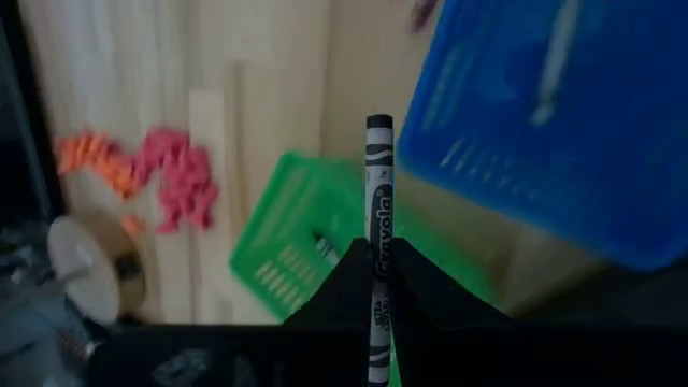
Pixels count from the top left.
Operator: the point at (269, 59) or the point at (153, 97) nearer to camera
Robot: The point at (269, 59)
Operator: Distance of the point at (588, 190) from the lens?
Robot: Roughly 6.9 inches
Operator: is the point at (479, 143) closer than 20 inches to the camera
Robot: Yes
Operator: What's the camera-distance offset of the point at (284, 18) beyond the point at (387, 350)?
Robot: Roughly 5.4 inches
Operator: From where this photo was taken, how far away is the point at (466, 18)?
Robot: Roughly 6.9 inches
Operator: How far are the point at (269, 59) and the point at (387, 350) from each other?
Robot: Roughly 8.6 inches
